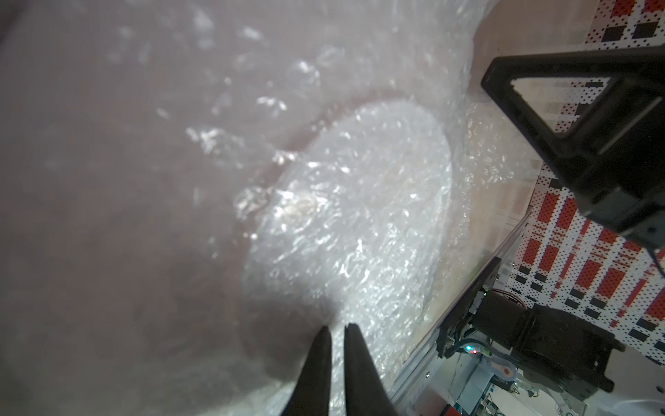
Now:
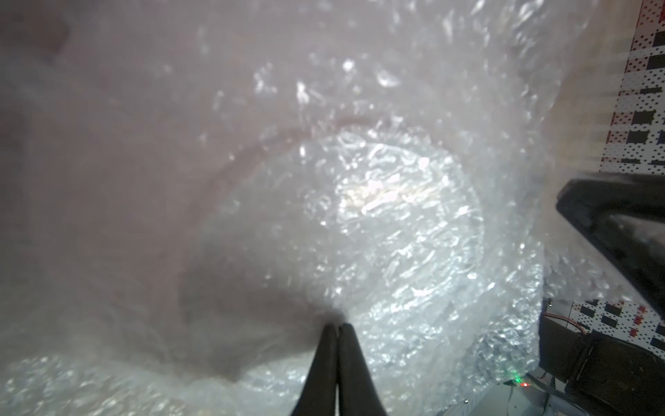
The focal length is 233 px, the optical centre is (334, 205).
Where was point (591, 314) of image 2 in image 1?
[523, 281]
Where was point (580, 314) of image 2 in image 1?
[515, 282]
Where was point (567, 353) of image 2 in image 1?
[512, 321]
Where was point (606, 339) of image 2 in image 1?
[543, 308]
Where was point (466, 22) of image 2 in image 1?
out of view
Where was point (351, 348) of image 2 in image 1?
on the gripper
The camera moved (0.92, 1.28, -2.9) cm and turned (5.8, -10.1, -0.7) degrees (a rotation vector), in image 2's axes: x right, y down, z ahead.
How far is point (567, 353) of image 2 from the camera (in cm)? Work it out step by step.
In image 1: (512, 321)
Lens distortion: small, but non-square pixels can throw off triangulation
Depth by eye ≈ 29.1 cm
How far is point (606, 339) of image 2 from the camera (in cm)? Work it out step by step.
In image 1: (543, 308)
Lens distortion: small, but non-square pixels can throw off triangulation
Depth by eye ≈ 27.3 cm
